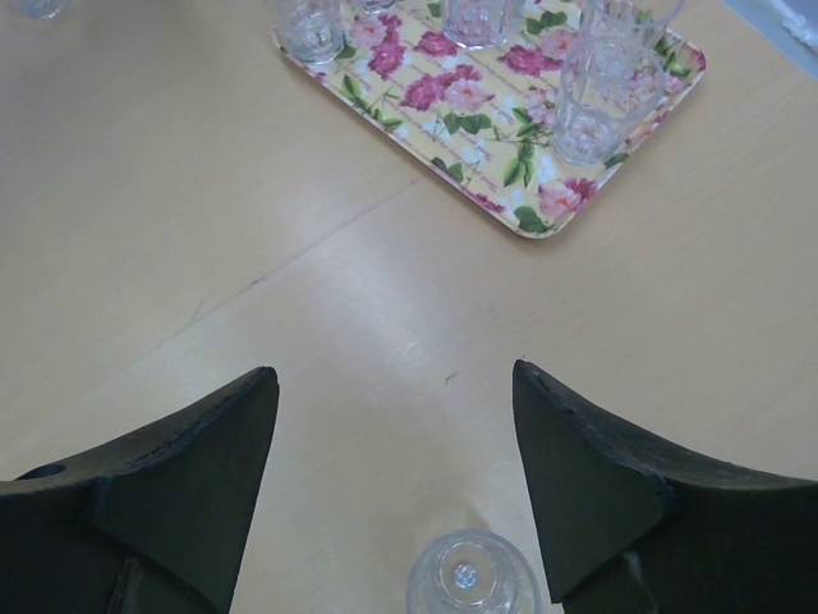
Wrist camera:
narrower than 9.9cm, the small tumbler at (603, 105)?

yes

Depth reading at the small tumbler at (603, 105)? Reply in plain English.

Close to 38.4cm.

